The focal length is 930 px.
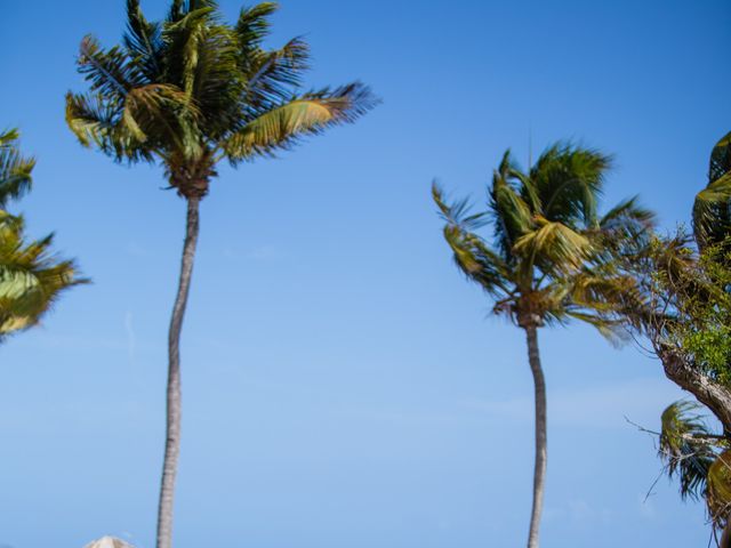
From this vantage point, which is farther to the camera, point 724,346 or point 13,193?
point 13,193

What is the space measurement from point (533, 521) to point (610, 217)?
6.74 metres

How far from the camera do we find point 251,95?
17.3 meters

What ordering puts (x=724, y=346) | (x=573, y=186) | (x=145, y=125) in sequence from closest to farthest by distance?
(x=724, y=346) → (x=145, y=125) → (x=573, y=186)

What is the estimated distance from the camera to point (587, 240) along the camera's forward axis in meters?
19.8

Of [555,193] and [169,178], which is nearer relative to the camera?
[169,178]

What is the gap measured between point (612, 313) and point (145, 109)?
32.7 feet

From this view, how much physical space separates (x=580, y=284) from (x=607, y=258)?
76 centimetres

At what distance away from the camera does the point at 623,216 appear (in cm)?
2030

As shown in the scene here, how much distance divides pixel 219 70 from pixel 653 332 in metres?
8.75

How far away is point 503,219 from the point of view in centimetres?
2117

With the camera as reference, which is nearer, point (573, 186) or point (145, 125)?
point (145, 125)

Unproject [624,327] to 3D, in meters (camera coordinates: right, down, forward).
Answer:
(4.71, 0.97, 17.00)

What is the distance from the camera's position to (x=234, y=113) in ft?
56.7

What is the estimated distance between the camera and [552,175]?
21031 mm

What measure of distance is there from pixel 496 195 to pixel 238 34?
725cm

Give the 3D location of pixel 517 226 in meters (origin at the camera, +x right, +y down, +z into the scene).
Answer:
(3.38, -1.05, 20.72)

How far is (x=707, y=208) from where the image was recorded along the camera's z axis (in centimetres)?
1717

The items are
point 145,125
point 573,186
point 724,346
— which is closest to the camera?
point 724,346

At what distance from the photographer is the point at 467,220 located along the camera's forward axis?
21.2 meters

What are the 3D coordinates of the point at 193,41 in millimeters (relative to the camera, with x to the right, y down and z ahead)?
(-2986, -4038, 16234)

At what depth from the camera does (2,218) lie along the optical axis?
18.2 metres

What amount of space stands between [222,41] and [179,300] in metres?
4.66
